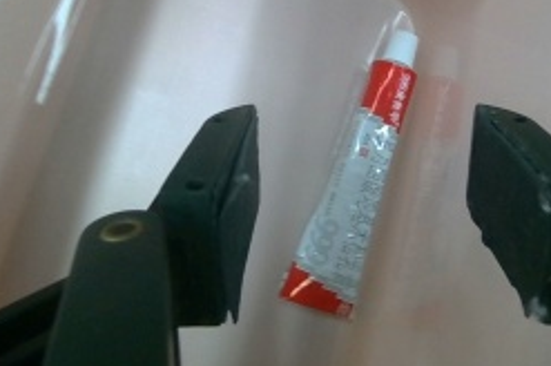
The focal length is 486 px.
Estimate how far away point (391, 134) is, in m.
0.213
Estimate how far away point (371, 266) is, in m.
0.211
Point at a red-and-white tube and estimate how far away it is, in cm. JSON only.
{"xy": [358, 197], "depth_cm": 20.9}
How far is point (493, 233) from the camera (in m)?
0.090
